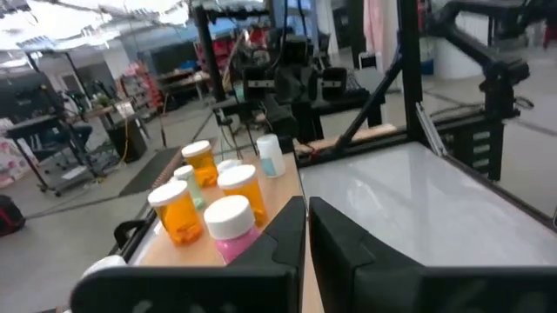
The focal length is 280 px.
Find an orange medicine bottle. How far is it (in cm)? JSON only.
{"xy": [169, 199], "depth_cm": 33.1}
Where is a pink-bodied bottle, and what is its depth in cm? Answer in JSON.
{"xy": [229, 217], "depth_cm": 23.2}
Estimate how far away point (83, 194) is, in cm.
271.4
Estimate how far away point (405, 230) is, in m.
0.427
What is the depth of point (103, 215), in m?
2.281
